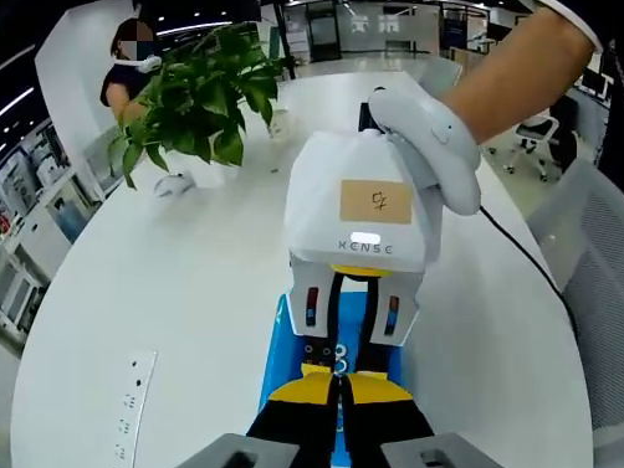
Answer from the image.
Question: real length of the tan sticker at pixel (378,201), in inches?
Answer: 1.0

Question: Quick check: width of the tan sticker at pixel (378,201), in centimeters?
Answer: 1.5

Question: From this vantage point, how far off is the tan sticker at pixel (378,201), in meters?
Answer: 0.091

